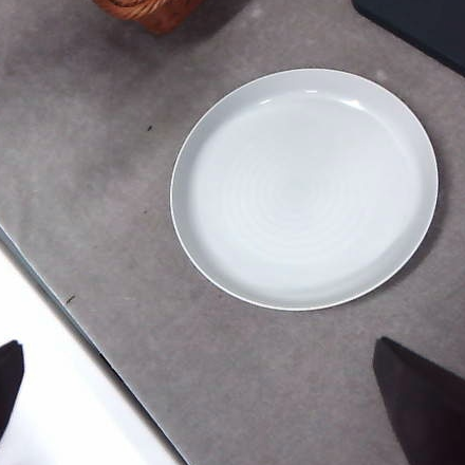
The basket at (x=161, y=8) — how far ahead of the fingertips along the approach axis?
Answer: 33.6 cm
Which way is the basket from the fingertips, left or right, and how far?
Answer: 3.1 cm left
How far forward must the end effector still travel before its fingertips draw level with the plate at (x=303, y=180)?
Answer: 24.0 cm
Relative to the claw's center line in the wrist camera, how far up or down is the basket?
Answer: 10.7 cm up
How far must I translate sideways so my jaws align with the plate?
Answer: 7.7 cm right
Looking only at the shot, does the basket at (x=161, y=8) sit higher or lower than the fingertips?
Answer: higher
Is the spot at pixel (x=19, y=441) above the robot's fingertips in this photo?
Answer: no
